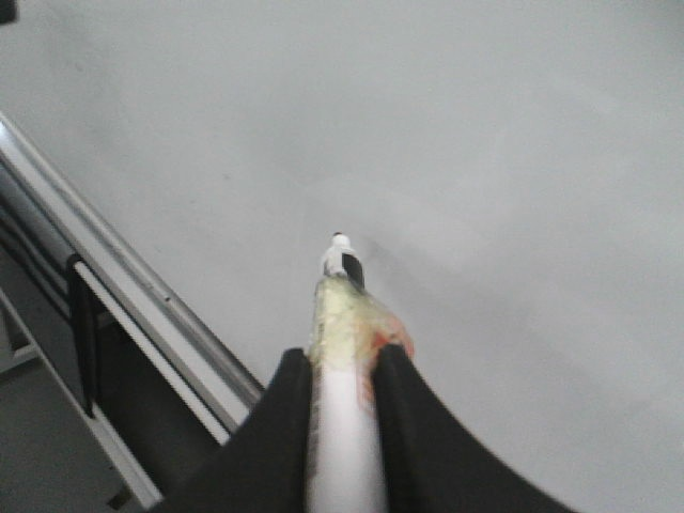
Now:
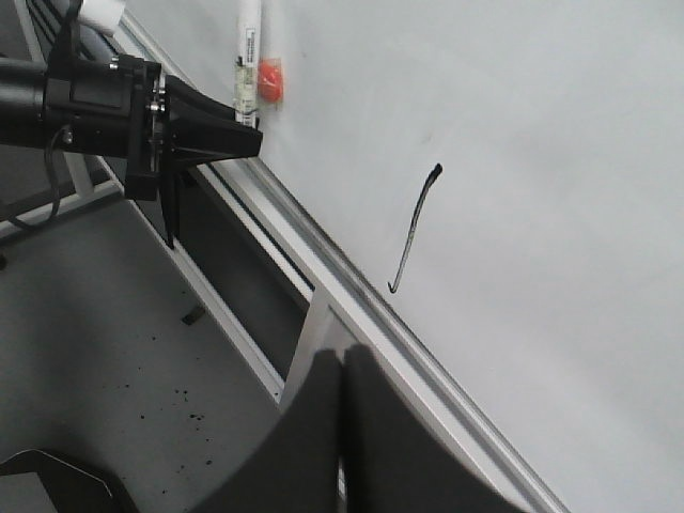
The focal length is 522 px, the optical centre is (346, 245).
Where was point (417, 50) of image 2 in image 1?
[348, 151]
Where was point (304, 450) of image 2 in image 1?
on the gripper
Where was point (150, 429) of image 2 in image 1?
out of view
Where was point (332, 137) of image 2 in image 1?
[262, 261]
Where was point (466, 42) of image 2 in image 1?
[401, 134]
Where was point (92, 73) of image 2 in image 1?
moved
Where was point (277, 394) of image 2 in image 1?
out of view
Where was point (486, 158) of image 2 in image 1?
[442, 264]
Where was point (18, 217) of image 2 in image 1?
out of view
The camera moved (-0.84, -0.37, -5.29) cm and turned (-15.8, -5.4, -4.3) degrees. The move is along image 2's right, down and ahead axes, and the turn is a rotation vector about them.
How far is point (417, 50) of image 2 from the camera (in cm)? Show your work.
Match in image 1: (348, 151)
Lens distortion: small
With the camera's turn undone = (348, 151) rotated by (15.8, 5.4, 4.3) degrees = (414, -8)
Disparity in y = -8 − 50 = -58 px
Pixels from centre = -8 − 245 = -253 px
Depth = (focal length × move down − pixels from centre × move ahead) ÷ disparity = (522 × (-0.37) − (-253) × (-5.29)) ÷ (-58) = (-193.14 − 1338.37) ÷ (-58) = -1531.51 ÷ (-58) = 26.4 cm
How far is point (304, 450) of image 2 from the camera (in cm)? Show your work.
Match in image 1: it moves with the camera, so can't triangulate
Depth by eye ≈ 7.3 cm
